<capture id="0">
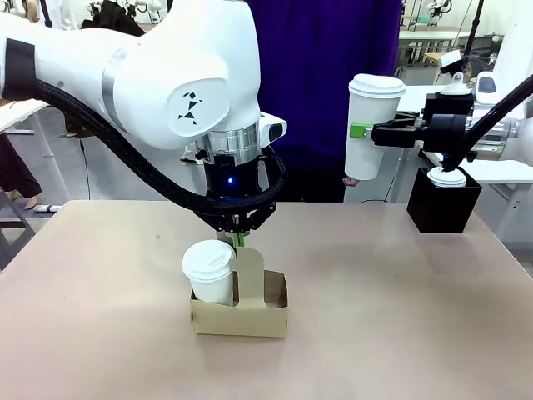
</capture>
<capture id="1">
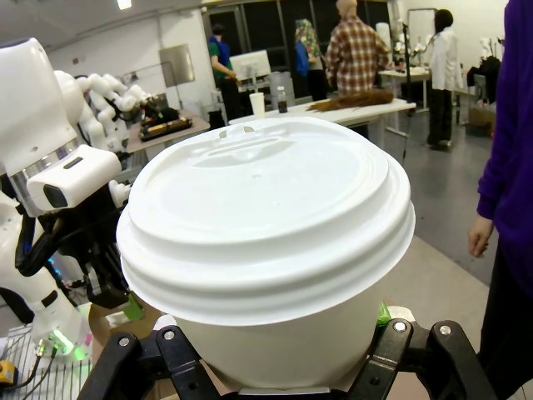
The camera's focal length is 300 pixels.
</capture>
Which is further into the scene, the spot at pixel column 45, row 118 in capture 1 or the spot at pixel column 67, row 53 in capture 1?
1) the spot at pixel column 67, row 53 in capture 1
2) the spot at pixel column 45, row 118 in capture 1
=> 1) the spot at pixel column 67, row 53 in capture 1
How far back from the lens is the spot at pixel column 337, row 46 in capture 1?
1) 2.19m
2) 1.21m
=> 1) 2.19m
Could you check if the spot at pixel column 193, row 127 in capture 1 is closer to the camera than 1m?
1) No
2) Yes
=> 1) No
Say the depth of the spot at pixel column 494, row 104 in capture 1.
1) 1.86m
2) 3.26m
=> 2) 3.26m
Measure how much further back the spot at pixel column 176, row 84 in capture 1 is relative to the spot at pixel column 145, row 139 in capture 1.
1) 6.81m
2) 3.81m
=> 2) 3.81m
